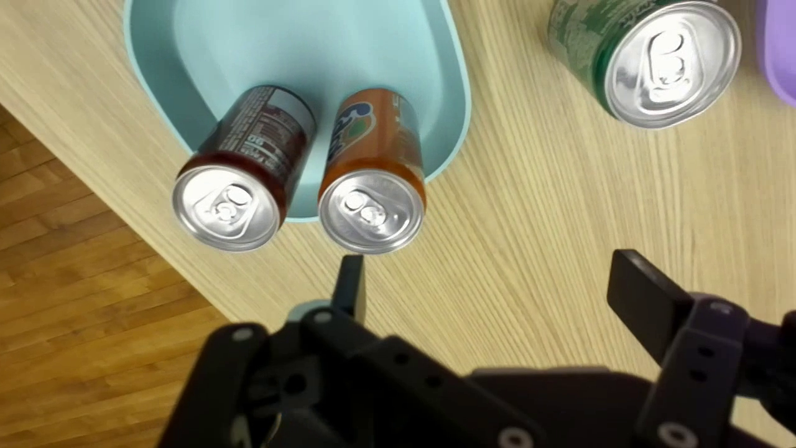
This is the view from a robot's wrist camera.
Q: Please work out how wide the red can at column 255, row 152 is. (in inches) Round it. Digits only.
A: 2
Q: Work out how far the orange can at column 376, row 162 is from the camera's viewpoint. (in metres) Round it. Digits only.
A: 0.22
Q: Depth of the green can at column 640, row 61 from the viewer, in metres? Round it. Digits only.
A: 0.19
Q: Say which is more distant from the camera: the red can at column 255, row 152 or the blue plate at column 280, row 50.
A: blue plate
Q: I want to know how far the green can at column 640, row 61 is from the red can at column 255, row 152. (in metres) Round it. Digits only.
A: 0.18
